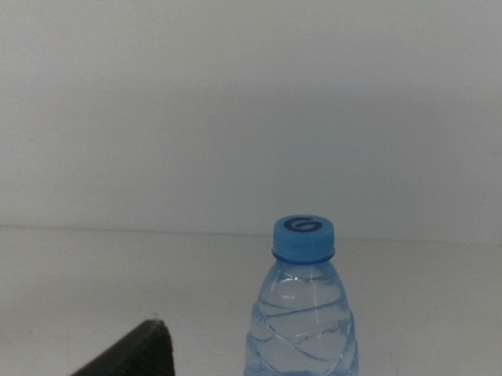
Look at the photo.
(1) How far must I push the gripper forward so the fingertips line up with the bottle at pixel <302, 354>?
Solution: The bottle at pixel <302, 354> is 12.8 cm ahead.
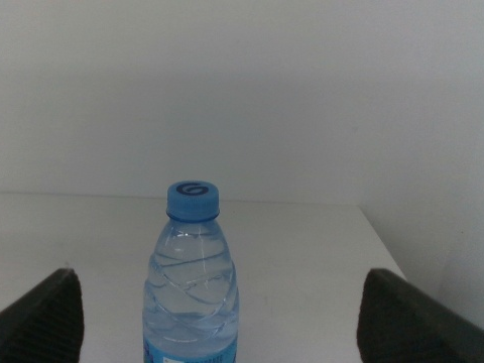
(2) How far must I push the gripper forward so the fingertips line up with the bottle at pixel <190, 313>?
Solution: The bottle at pixel <190, 313> is 12.6 cm ahead.
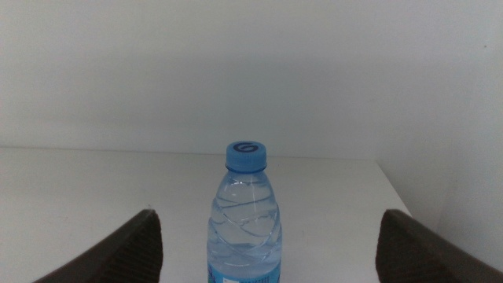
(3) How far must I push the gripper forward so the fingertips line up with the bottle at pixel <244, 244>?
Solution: The bottle at pixel <244, 244> is 12.7 cm ahead.
